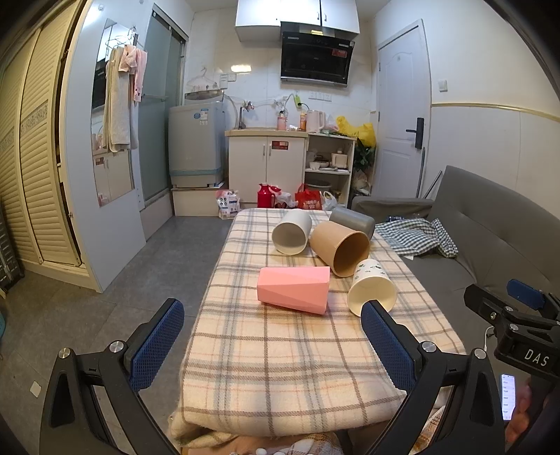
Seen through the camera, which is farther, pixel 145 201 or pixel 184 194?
pixel 184 194

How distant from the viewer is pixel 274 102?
6.331 ft

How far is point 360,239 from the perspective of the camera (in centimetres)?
36.5

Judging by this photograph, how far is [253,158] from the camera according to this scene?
1.845 m

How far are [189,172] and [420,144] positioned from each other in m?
1.946

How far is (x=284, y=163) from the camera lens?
1.863 metres

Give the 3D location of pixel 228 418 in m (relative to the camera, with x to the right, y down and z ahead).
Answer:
(-0.043, 0.174, 0.153)

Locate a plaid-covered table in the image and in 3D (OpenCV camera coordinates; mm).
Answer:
(273, 361), at (2, 138, 219)

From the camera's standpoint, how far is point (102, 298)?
87.6 cm

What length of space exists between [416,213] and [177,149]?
1944 mm

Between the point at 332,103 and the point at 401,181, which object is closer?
the point at 401,181

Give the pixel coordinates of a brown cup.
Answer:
(341, 247)

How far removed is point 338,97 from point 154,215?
2.185m

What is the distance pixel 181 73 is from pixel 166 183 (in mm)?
1261

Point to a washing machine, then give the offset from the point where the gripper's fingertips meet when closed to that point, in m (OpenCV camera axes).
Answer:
(196,144), offset (-0.662, -0.874, 1.537)

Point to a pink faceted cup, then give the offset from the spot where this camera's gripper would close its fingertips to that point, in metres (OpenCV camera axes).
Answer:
(293,289), offset (0.028, 0.030, 0.141)

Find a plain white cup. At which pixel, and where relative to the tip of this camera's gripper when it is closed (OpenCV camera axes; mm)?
(292, 231), offset (41, -51, 291)

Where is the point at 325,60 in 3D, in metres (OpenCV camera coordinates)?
(0.550, -1.861, 1.591)

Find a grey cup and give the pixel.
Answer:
[352,221]

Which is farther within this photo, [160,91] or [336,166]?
[336,166]

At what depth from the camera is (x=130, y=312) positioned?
0.840 meters

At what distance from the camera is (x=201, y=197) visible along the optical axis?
74.54 inches

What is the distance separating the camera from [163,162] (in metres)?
1.701
